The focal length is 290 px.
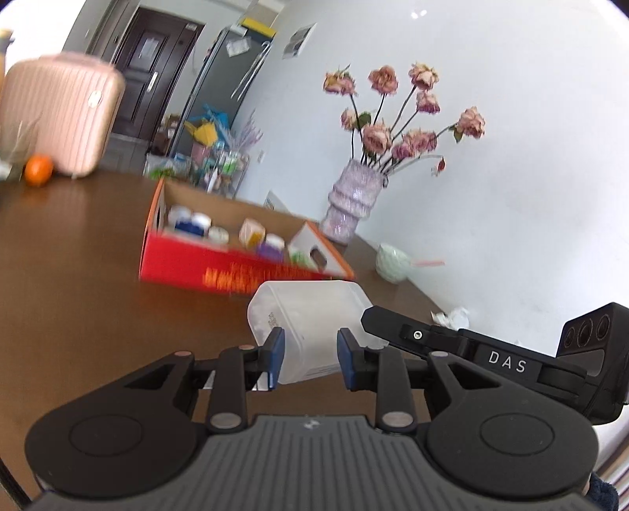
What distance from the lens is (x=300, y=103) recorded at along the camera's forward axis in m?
1.680

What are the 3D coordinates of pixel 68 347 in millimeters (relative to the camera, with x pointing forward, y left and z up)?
(192, 225, -78)

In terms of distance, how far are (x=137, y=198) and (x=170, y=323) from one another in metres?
0.352

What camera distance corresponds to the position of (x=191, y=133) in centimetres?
255.2

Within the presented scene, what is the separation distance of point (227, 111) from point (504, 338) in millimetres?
3090

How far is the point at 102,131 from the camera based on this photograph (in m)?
0.437

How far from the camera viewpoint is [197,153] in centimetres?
250.2

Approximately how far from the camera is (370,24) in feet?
3.961

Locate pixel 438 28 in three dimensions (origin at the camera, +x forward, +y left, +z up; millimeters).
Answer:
(838, -521, 969)

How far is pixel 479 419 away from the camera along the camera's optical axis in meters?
0.053

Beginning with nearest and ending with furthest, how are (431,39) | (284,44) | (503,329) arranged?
(503,329)
(431,39)
(284,44)

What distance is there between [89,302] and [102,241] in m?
0.131

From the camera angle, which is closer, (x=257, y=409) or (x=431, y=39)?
(x=257, y=409)

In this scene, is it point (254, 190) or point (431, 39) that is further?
point (254, 190)

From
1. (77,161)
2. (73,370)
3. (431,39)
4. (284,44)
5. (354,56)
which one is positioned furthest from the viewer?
(284,44)

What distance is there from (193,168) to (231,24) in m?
2.853

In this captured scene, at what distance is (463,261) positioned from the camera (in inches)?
28.99

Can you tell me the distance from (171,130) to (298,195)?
2.879 meters

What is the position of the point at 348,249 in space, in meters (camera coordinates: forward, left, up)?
(0.838, -0.103, 0.038)

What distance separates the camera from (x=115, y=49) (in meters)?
2.634

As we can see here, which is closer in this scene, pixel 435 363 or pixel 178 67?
pixel 435 363

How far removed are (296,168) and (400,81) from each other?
0.755m

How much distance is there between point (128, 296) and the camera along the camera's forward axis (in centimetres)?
29.2
